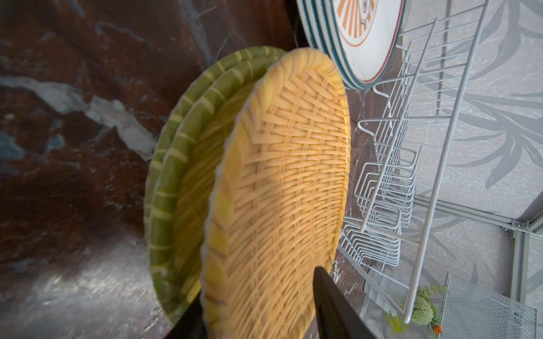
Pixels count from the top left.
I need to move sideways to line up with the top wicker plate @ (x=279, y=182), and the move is 0.5 centimeters right.
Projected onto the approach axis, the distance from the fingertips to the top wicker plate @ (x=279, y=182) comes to 4.0 centimeters.
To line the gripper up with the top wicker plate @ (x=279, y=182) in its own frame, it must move 2.7 centimeters up.
